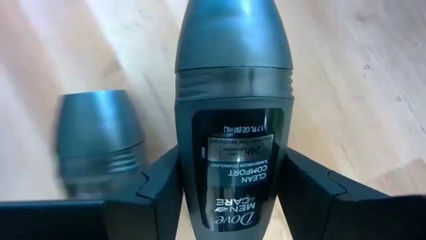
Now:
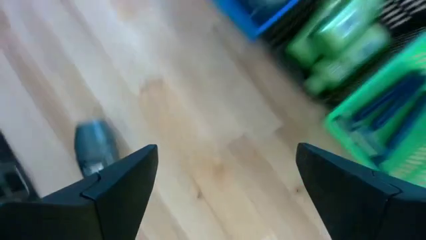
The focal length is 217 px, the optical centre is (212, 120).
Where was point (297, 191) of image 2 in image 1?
out of view
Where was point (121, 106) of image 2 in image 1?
[156, 63]
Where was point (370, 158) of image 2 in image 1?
out of view
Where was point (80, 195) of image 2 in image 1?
on the gripper
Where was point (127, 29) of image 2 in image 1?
out of view
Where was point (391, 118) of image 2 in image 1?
out of view
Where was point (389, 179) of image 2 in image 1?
on the gripper
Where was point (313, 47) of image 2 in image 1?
out of view
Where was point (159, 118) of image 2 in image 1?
hidden
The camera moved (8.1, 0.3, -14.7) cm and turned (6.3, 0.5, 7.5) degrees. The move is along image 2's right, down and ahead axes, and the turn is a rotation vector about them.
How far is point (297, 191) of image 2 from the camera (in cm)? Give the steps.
In image 1: out of view, so can't triangulate
Depth ≈ 25.7 cm
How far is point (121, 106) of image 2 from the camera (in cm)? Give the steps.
In image 1: (156, 63)
Lens distortion: small
Corrected for the turn = (156, 63) rotated by (-6.3, -0.5, -7.5) degrees = (150, 95)
Parallax in x = 150 − 121 = 29 px
Pixels from centre = 150 − 212 = -62 px
Depth = (focal length × move right − pixels from centre × move ahead) / parallax = (217 × 8.1 − (-62) × (-14.7)) / 29 = (1757.7 − 911.4) / 29 = 846.3 / 29 = 29.2 cm
